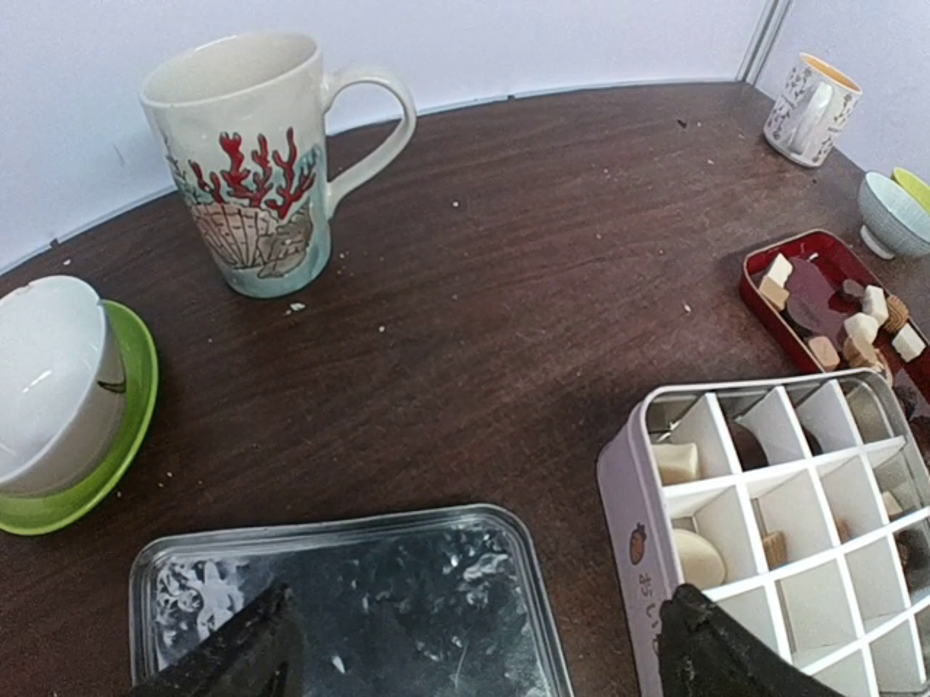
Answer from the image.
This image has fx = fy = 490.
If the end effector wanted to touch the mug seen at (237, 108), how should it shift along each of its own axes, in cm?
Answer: It's 10.3 centimetres left, 11.4 centimetres up and 13.4 centimetres forward.
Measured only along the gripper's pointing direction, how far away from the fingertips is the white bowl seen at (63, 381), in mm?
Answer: Roughly 120 millimetres.
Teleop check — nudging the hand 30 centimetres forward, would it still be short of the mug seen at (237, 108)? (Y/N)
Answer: N
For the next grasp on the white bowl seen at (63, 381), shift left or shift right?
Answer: My answer: left.
